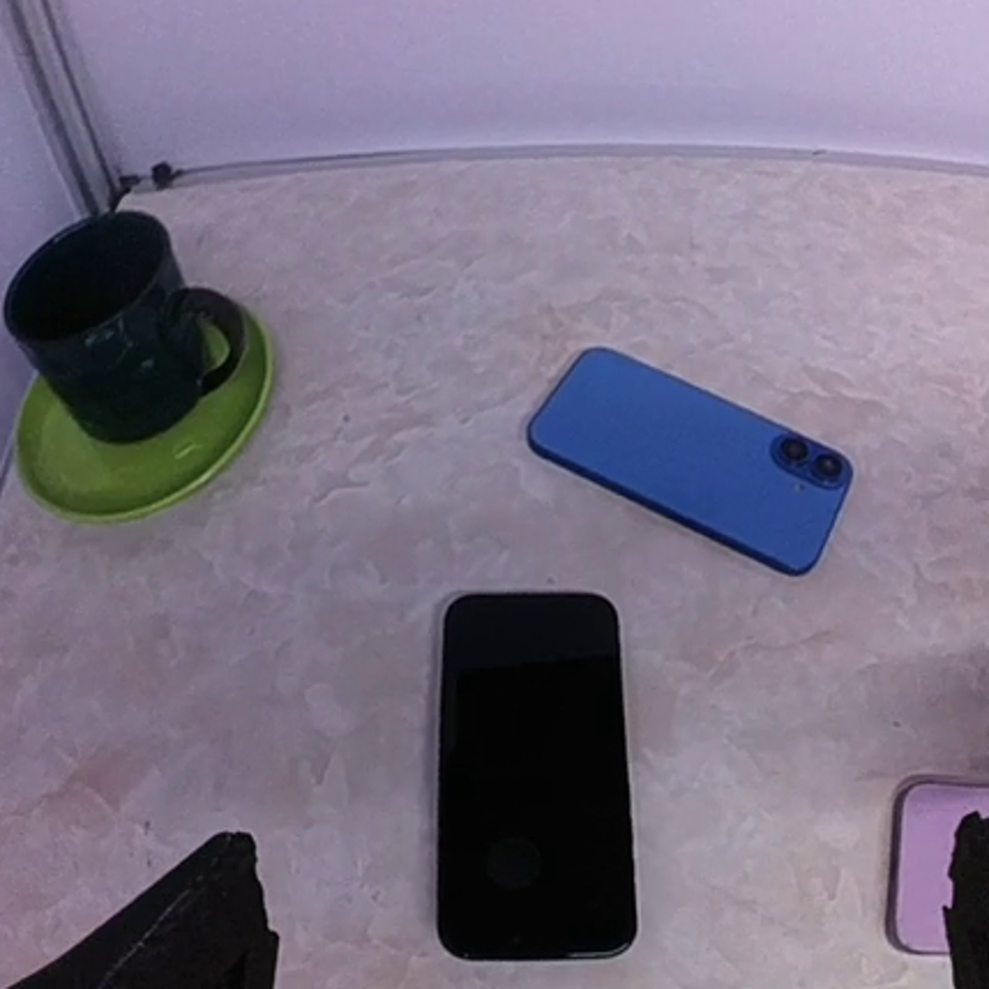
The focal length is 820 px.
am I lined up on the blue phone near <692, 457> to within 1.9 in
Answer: no
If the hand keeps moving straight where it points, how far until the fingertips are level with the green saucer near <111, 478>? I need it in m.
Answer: 0.259 m
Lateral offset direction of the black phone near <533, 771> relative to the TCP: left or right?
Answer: left
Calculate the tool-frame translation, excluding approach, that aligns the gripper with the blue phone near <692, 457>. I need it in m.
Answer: right: 0.044 m, then down: 0.069 m
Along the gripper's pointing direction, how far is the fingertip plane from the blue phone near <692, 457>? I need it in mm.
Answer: 279 mm
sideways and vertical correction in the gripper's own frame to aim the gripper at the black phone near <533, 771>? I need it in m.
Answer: left: 0.025 m, then down: 0.141 m
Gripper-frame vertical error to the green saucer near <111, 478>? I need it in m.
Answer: down: 0.069 m
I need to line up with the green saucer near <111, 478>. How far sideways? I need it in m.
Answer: left: 0.242 m
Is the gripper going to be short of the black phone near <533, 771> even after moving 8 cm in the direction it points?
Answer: yes
